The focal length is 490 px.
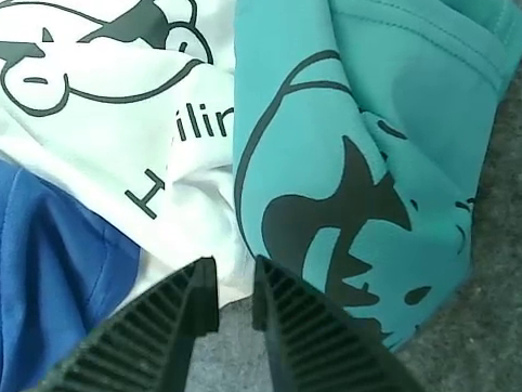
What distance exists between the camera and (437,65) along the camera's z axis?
0.179 metres

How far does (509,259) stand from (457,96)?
90 millimetres

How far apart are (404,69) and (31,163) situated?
0.489ft

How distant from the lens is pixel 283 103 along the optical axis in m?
0.164

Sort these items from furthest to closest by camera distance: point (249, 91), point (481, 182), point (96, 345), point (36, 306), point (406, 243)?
point (481, 182)
point (36, 306)
point (249, 91)
point (406, 243)
point (96, 345)

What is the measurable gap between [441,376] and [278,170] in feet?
0.455

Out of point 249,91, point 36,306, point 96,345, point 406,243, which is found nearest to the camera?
point 96,345

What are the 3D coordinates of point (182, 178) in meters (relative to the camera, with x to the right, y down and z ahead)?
(-0.032, -0.007, 0.199)

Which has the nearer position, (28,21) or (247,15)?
(247,15)

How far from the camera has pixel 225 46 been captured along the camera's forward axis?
22.3 cm

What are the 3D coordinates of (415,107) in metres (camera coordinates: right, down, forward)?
(0.054, -0.031, 0.175)

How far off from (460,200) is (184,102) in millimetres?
116

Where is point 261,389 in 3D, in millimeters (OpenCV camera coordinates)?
(0, 93, 237)

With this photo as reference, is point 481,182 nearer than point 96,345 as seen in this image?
No

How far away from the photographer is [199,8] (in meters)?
0.217

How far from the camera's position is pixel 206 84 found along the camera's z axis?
8.23 inches

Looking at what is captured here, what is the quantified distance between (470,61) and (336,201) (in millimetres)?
83

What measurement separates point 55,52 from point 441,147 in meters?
0.162

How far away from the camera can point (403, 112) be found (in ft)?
0.557

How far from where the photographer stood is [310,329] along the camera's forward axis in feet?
0.335

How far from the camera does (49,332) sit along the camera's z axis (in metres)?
0.211

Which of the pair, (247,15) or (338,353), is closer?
(338,353)

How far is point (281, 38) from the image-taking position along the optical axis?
164 millimetres
